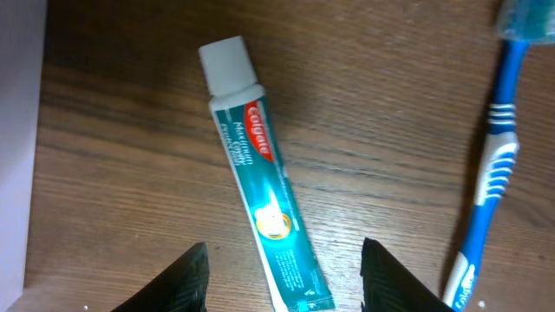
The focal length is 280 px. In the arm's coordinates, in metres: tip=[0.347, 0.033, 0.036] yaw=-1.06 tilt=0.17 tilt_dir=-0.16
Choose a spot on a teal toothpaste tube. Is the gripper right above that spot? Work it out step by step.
Teal toothpaste tube: at (299, 291)
Where the gripper would land: (268, 218)
Error right in the image ≈ 0.015 m
Error up in the image ≈ -0.043 m
Image right, in the arm's axes = (cos(yaw), sin(yaw)) = (cos(-1.06), sin(-1.06)) = (0.489, -0.872)
Image up, in the arm's axes = (-sin(yaw), cos(yaw)) = (0.872, 0.489)
Move = error right · image right + error up · image up = 0.015 · (0.489, -0.872) + (-0.043) · (0.872, 0.489) = (-0.030, -0.034) m
Target = tip + move = (0.347, 0.033) + (-0.030, -0.034) = (0.317, -0.001) m
Length of the move = √((-0.030)² + (-0.034)²) = 0.045 m
Lined up (within 0.02 m)? 0.045 ≥ 0.02, so no
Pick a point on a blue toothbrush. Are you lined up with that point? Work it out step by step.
Blue toothbrush: at (526, 16)
Where the gripper would land: (268, 218)
Error right in the image ≈ 0.106 m
Error up in the image ≈ 0.081 m
Image right, in the arm's axes = (cos(yaw), sin(yaw)) = (cos(-1.06), sin(-1.06)) = (0.489, -0.872)
Image up, in the arm's axes = (-sin(yaw), cos(yaw)) = (0.872, 0.489)
Move = error right · image right + error up · image up = 0.106 · (0.489, -0.872) + 0.081 · (0.872, 0.489) = (0.122, -0.053) m
Target = tip + move = (0.347, 0.033) + (0.122, -0.053) = (0.469, -0.020) m
Length of the move = √(0.122² + (-0.053)²) = 0.133 m
Lined up (within 0.02 m)? 0.133 ≥ 0.02, so no
